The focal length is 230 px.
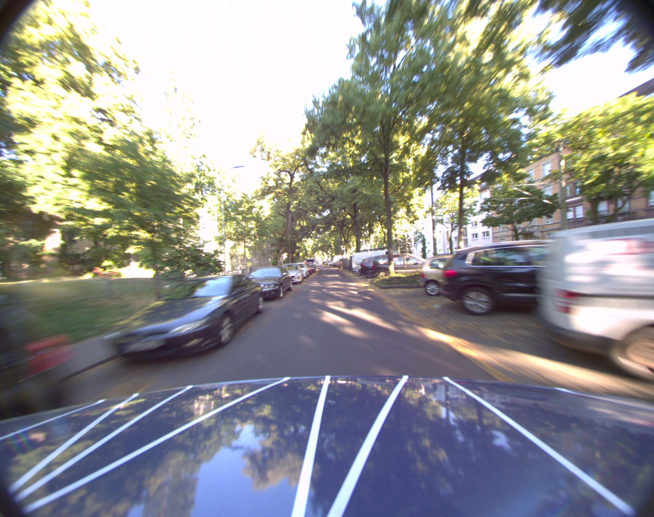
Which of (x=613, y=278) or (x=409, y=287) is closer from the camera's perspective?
(x=613, y=278)

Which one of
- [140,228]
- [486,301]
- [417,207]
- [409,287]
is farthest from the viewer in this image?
[417,207]

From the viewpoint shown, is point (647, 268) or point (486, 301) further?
point (486, 301)

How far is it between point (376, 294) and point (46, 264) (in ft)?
74.8

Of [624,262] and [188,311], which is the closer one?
[624,262]

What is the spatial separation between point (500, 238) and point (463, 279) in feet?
160

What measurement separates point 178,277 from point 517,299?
1652cm

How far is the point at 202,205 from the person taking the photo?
1044 centimetres

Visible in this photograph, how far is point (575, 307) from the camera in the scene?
276 centimetres

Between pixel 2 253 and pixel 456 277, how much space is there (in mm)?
11803

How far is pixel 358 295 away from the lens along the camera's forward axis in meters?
10.2

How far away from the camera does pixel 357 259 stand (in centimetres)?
2064

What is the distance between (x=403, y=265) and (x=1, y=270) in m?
15.0

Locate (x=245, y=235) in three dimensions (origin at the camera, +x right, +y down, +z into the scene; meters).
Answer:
(-5.55, -1.68, 15.40)

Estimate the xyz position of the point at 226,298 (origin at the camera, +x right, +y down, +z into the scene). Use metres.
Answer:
(-2.21, 0.82, 5.00)

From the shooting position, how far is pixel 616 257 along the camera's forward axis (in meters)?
2.60

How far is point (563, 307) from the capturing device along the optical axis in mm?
2894

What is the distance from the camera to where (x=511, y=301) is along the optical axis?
4.88m

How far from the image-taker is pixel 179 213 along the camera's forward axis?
29.6 feet

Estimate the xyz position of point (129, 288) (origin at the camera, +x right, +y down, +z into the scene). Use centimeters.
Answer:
(-962, 131, 1113)

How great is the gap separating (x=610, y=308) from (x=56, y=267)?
26632mm

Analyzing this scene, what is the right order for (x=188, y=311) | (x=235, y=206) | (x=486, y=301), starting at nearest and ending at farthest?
(x=188, y=311)
(x=486, y=301)
(x=235, y=206)

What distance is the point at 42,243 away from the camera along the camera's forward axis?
16.6 m
